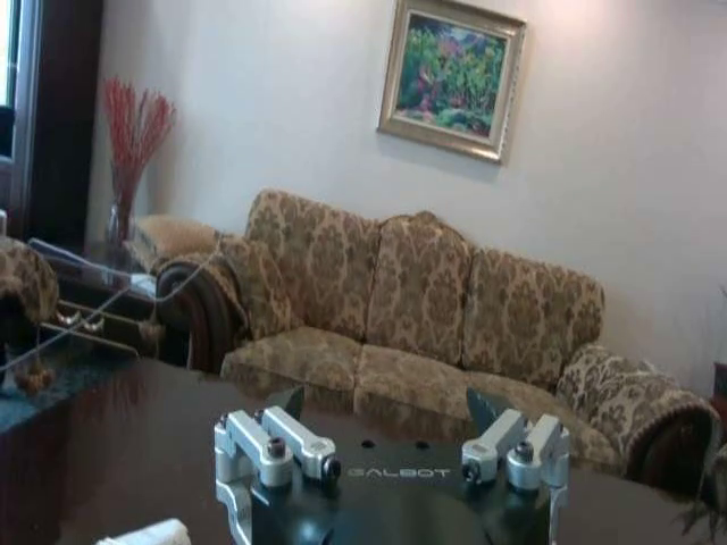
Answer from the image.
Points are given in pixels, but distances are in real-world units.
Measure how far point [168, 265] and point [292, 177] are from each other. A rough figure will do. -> 1.0 m
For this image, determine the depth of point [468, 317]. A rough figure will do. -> 2.0 m
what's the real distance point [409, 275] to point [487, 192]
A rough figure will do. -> 0.7 m
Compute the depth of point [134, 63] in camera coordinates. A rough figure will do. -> 2.3 m
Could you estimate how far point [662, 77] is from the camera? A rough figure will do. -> 2.2 m
